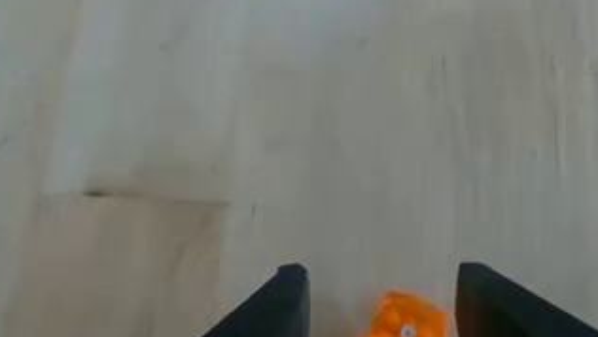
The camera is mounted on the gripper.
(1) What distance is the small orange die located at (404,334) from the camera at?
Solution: 11.5 cm
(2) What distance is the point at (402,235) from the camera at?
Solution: 13.1 cm
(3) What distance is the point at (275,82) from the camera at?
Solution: 14.6 cm
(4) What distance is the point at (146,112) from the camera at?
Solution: 14.8 cm
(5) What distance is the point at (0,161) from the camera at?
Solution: 14.8 cm
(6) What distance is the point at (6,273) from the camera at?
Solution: 13.9 cm
